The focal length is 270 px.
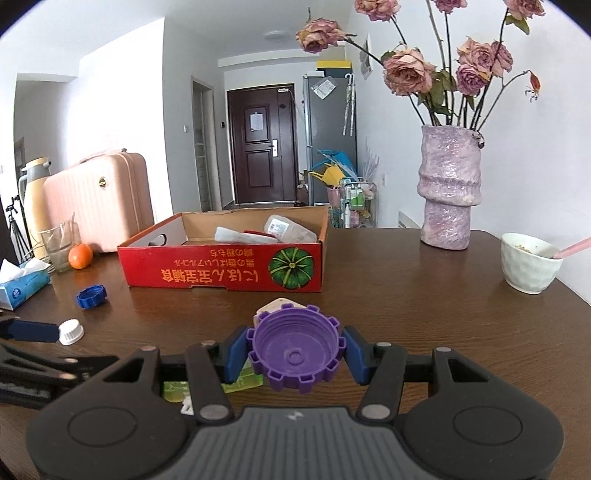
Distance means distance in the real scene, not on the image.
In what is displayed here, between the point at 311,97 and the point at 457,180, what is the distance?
2.69 m

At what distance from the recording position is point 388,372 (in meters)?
0.08

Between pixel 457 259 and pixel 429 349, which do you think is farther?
pixel 457 259

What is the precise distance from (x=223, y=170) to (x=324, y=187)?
6.638 feet

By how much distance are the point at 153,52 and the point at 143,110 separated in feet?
2.23

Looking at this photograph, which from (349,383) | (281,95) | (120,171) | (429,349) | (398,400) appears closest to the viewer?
(398,400)

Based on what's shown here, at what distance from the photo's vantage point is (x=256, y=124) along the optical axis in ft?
13.73

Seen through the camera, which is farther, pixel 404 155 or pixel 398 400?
pixel 404 155

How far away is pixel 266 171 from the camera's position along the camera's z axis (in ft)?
14.85

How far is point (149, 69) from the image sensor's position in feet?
6.52

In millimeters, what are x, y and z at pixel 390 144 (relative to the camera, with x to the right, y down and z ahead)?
(577, -754, 1501)

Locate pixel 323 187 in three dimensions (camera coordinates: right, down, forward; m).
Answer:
(0.287, -0.854, 2.867)

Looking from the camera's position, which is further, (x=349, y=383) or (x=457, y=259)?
(x=457, y=259)

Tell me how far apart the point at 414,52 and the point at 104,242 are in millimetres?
700

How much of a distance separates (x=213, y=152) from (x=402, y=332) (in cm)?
406.7

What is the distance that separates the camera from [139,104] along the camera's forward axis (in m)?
2.15

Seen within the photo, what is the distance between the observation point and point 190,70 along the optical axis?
8.637ft

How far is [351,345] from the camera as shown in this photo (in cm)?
11.5

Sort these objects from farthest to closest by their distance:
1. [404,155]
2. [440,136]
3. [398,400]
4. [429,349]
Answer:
1. [404,155]
2. [440,136]
3. [429,349]
4. [398,400]

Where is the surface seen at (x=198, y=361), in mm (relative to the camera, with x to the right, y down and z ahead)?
(-32, 31, 82)

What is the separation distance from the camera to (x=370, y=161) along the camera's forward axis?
2.12 metres

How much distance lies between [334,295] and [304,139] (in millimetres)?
4468

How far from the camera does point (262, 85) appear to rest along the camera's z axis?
384.5 centimetres
